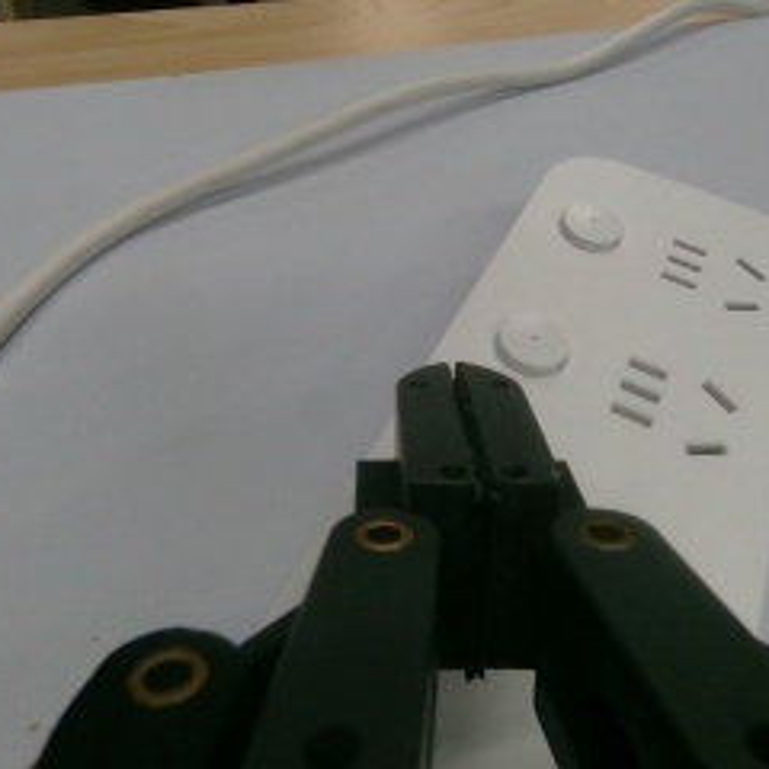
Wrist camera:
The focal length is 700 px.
Teleop here, how wide is the round button so I can set the jaws?
1.5 cm wide.

How far back from the lens is the power strip?
Around 13.7 cm.

Give the 3D distance separating the round button at pixel (533,341) and the power strip at pixel (664,370).
Looks like 2.7 cm.

